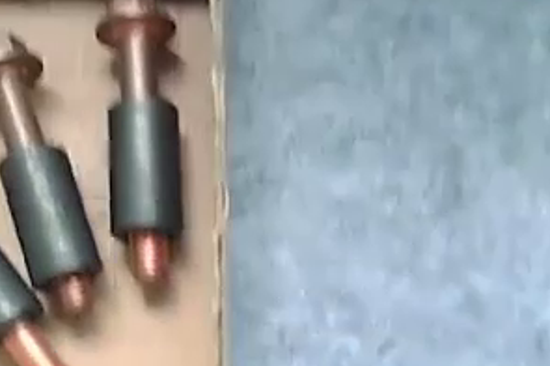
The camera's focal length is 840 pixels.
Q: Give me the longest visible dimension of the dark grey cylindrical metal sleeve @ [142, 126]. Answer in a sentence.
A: End to end, the dark grey cylindrical metal sleeve @ [142, 126] spans about 3.3 cm.
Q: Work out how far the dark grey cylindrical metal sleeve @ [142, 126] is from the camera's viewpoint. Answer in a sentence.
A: The scene depth at the dark grey cylindrical metal sleeve @ [142, 126] is 20.5 cm.
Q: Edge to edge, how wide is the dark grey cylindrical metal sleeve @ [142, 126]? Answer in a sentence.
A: The dark grey cylindrical metal sleeve @ [142, 126] is approximately 1.7 cm in width.
